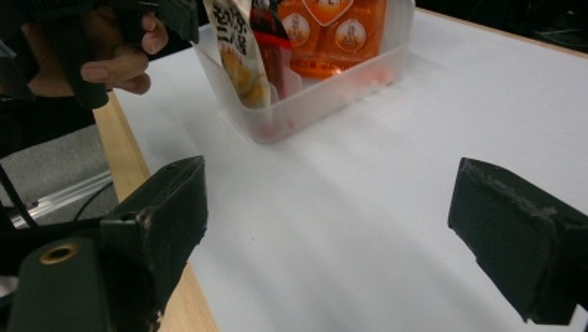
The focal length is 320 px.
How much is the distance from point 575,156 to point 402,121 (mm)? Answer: Approximately 153mm
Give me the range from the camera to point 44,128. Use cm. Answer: Approximately 128.2cm
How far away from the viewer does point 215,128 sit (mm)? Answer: Approximately 379mm
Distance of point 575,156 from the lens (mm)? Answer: Approximately 279mm
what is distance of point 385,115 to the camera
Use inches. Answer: Approximately 13.9in
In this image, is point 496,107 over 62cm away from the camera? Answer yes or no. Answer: No
